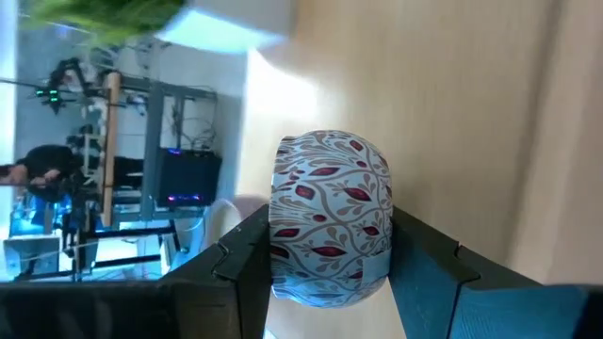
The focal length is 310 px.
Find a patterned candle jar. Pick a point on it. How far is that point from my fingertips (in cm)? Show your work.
Where the fingertips would meet: at (331, 225), depth: about 11.0 cm
Patterned candle jar: at (332, 207), depth: about 8.6 cm
Ahead = object depth - fingertip depth = 8.6 - 11.0 = -2.4 cm
Right of the fingertips: about -0.2 cm
Down from the fingertips: about -0.9 cm
Distance = sqrt(ahead^2 + right^2 + down^2) = sqrt((-2.4)^2 + (-0.2)^2 + (-0.9)^2) = 2.6 cm
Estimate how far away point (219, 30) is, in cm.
17.9
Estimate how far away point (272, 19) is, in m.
0.196
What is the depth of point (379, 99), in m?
0.142
